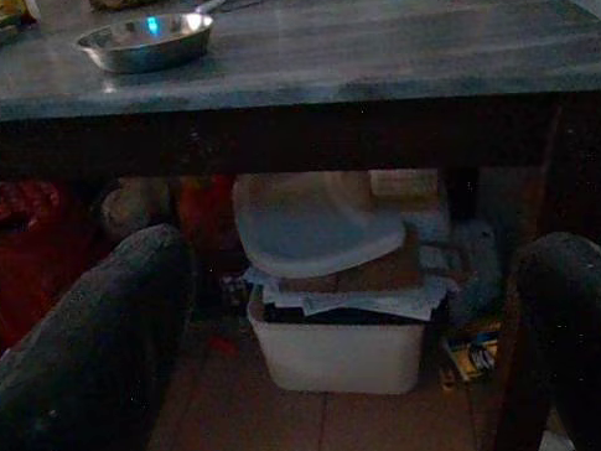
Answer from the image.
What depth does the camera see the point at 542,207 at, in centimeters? around 46.6 cm
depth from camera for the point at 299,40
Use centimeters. around 53.1 cm
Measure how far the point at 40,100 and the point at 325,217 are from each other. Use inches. around 22.9 in
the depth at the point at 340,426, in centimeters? around 95.6 cm
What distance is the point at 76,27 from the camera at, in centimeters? around 73.7 cm
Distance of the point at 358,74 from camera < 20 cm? no
